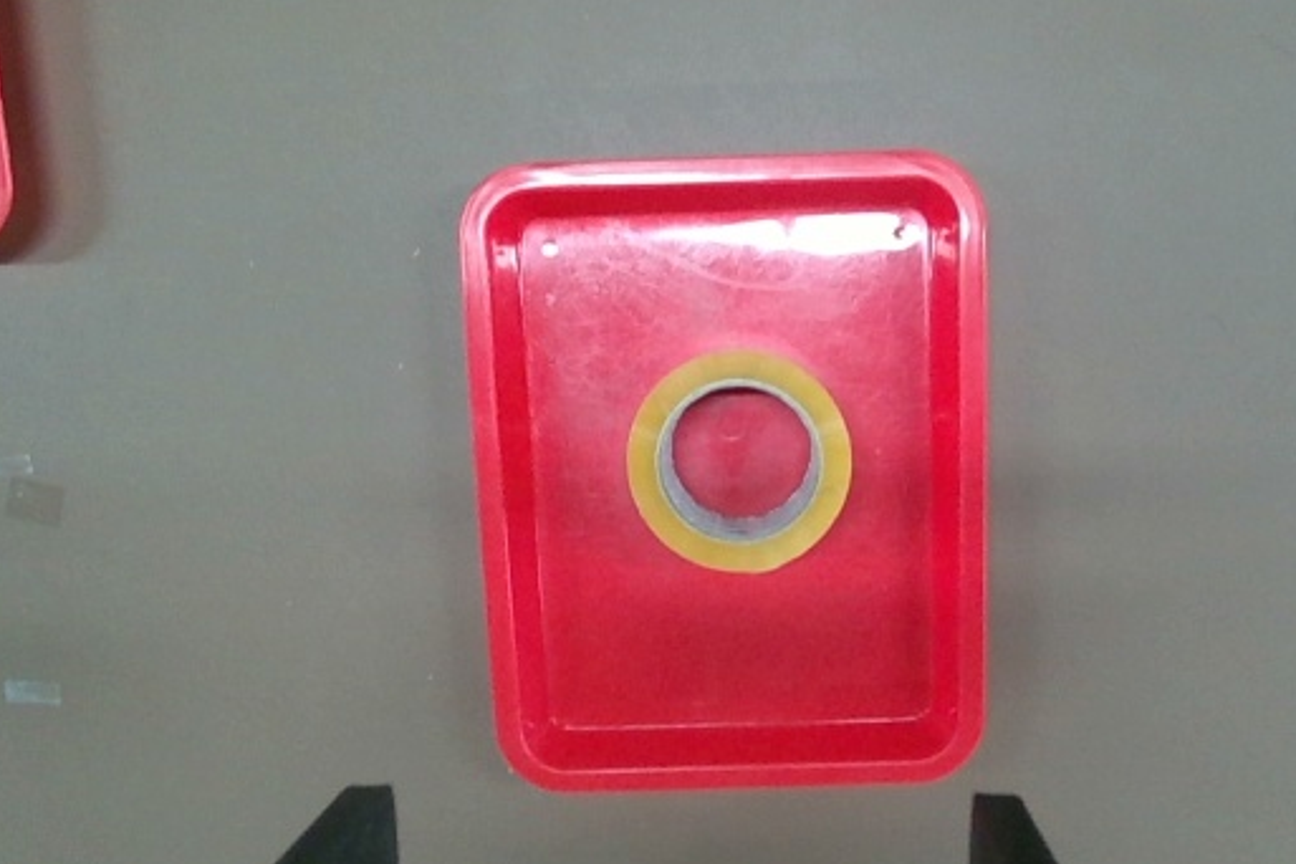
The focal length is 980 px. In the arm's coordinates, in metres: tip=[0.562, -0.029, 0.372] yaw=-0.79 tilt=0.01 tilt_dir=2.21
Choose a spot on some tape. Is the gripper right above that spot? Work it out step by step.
Tape: pixel (726, 544)
Where the gripper would land: (739, 492)
Error right in the picture ≈ -0.006 m
Error up in the picture ≈ -0.018 m
Picture right, in the arm's axes = (cos(yaw), sin(yaw)) = (cos(-0.79), sin(-0.79)) = (0.704, -0.710)
Picture up, in the arm's axes = (-sin(yaw), cos(yaw)) = (0.710, 0.704)
Move = error right × picture right + error up × picture up = -0.006 × (0.704, -0.710) + (-0.018) × (0.710, 0.704) = (-0.017, -0.008) m
Target = tip + move = (0.562, -0.029) + (-0.017, -0.008) = (0.545, -0.037) m
Distance to move = √((-0.017)² + (-0.008)²) = 0.019 m
Lined up (within 0.02 m)? 0.019 < 0.02, so yes
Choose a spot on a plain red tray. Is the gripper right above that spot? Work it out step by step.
Plain red tray: pixel (658, 670)
Where the gripper would land: (739, 492)
Error right in the picture ≈ -0.048 m
Error up in the picture ≈ -0.101 m
Picture right, in the arm's axes = (cos(yaw), sin(yaw)) = (cos(-0.79), sin(-0.79)) = (0.704, -0.710)
Picture up, in the arm's axes = (-sin(yaw), cos(yaw)) = (0.710, 0.704)
Move = error right × picture right + error up × picture up = -0.048 × (0.704, -0.710) + (-0.101) × (0.710, 0.704) = (-0.106, -0.037) m
Target = tip + move = (0.562, -0.029) + (-0.106, -0.037) = (0.456, -0.066) m
Distance to move = √((-0.106)² + (-0.037)²) = 0.112 m
Lined up (within 0.02 m)? 0.112 ≥ 0.02, so no
